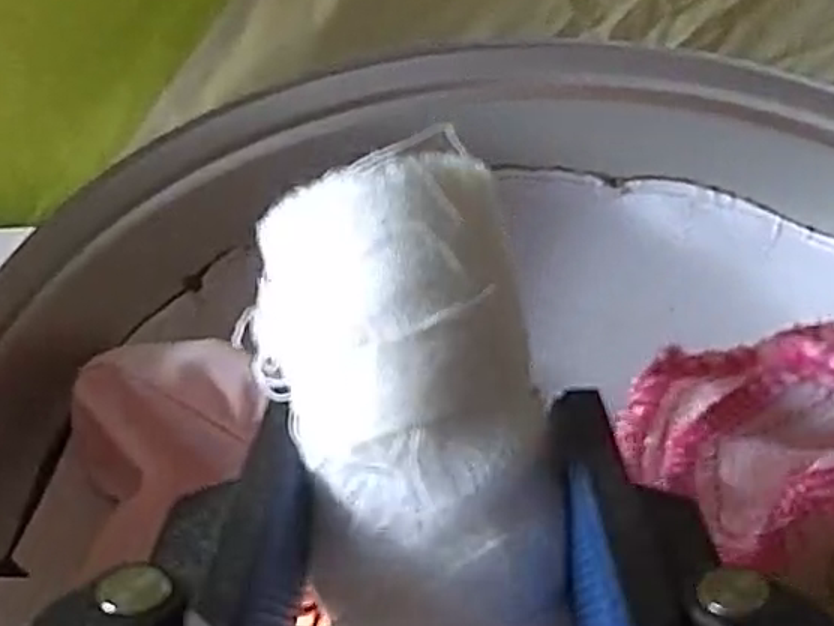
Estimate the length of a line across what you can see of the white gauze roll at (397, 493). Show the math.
Physical size ~ 2.7 cm
Edges: (315, 512), (548, 459)
Apparent size = sqrt((548 - 315)**2 + (512 - 459)**2) = 239 px
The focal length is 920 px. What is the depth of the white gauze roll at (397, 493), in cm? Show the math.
Distance = focal length * physical size / apparent size = 920 * 2.7 / 239 = 10.4 cm
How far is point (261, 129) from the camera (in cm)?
24.1
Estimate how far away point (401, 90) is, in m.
0.258
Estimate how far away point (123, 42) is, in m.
0.259
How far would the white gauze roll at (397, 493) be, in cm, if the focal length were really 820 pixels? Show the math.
Distance = focal length * physical size / apparent size = 820 * 2.7 / 239 = 9.3 cm
